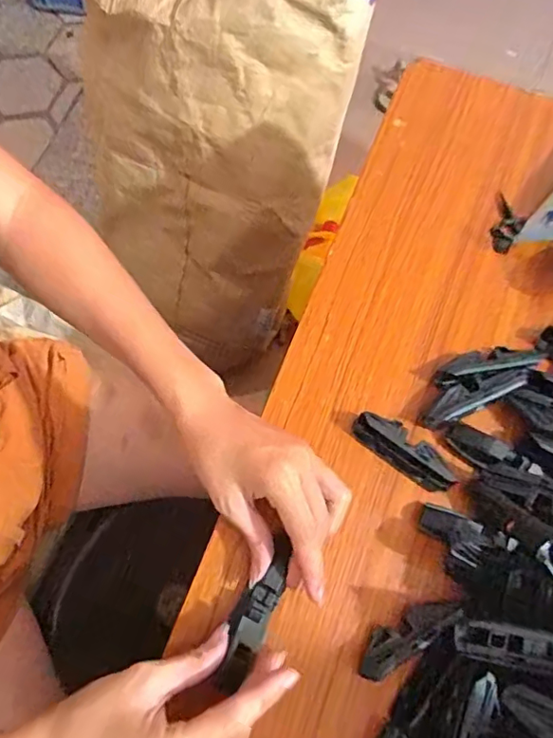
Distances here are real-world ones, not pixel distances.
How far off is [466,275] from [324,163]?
355 mm

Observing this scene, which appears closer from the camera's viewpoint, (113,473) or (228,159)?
(113,473)

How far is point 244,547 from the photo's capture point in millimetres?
339

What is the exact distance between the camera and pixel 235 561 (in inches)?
13.25

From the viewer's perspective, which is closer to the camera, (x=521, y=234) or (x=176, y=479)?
(x=521, y=234)

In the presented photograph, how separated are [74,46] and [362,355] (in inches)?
54.10

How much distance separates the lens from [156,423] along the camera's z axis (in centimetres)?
50.8

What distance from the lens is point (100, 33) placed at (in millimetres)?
731

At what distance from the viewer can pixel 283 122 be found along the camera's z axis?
0.65 meters

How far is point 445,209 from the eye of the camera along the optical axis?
1.480ft

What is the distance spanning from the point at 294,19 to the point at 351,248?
0.31 metres

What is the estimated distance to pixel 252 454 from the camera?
309 millimetres

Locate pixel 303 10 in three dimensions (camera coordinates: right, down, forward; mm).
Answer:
(21, -360, 581)

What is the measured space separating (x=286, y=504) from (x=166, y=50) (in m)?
0.55

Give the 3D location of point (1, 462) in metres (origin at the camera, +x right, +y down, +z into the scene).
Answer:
(-0.252, 0.086, 0.451)

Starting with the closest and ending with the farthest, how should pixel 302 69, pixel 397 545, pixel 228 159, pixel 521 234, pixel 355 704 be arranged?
pixel 355 704 < pixel 397 545 < pixel 521 234 < pixel 302 69 < pixel 228 159

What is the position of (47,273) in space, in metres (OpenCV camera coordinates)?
(-0.151, -0.062, 0.337)

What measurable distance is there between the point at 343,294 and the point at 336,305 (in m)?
0.01

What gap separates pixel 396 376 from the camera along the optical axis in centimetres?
39.5

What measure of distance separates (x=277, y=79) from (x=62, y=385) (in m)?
0.41

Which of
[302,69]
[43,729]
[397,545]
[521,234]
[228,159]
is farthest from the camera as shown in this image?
[228,159]

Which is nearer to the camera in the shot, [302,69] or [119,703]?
[119,703]

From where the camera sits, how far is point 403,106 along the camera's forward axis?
0.48 metres
